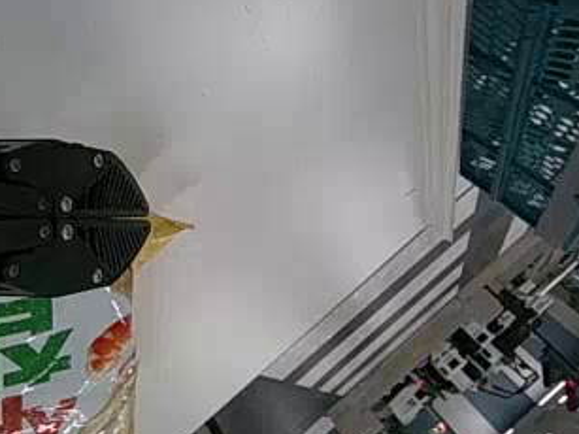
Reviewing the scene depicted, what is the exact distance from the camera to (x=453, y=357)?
26.790 feet

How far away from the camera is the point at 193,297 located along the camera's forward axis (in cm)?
36.1

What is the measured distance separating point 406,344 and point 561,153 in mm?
6411

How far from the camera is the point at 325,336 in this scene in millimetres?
3424

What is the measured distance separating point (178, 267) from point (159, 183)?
0.290 ft

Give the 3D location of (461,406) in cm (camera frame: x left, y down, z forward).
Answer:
(-533.9, 592.2, 1291.1)

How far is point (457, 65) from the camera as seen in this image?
30.0 centimetres

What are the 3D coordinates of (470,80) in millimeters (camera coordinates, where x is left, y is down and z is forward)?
(-159, -120, 363)

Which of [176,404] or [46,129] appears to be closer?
[46,129]

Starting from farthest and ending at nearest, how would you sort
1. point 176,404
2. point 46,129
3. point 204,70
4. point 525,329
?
point 525,329 > point 176,404 > point 204,70 > point 46,129

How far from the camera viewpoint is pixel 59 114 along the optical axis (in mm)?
189

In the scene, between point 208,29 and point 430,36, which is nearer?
point 208,29

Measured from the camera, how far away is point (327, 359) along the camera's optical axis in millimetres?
4003

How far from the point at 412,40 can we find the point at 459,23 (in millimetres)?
47

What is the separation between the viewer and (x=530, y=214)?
449 mm

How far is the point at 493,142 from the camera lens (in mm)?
407

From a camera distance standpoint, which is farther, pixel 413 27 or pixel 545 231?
pixel 545 231

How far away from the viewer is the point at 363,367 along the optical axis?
5363 millimetres

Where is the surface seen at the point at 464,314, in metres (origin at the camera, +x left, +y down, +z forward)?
(-2.880, 1.602, 6.831)

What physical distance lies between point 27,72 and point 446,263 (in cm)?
451.9

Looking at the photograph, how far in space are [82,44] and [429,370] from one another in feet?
32.684

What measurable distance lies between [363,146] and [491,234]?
4.914 meters

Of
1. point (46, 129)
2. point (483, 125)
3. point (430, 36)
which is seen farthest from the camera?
point (483, 125)
